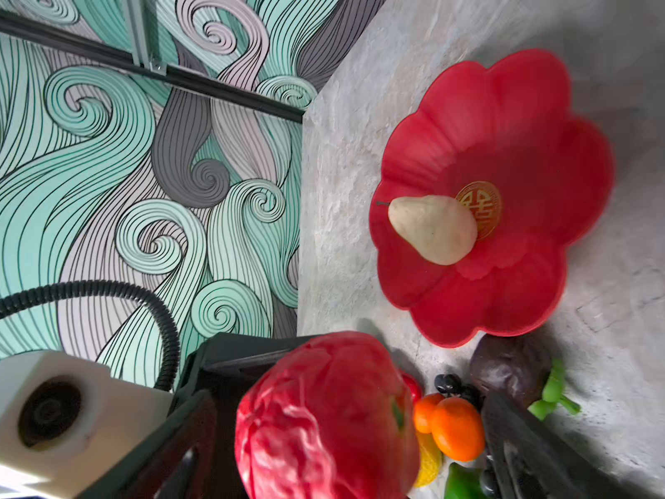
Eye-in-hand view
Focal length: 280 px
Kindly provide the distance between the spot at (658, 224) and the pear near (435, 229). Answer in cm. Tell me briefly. Estimated: 14.9 cm.
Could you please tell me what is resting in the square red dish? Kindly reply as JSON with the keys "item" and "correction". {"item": "a pale pear", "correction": "The red dish is flower-shaped with scalloped edges, not square."}
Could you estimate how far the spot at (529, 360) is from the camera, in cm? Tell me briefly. 19.8 cm.
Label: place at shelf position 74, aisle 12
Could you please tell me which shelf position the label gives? The label gives shelf position 74.
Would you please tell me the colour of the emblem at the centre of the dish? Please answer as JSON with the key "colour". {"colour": "gold"}
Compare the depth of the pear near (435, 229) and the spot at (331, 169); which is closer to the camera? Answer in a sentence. That would be the pear near (435, 229).
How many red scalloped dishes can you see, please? There is one red scalloped dish.
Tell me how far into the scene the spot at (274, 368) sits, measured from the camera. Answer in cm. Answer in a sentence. Its depth is about 11.5 cm.
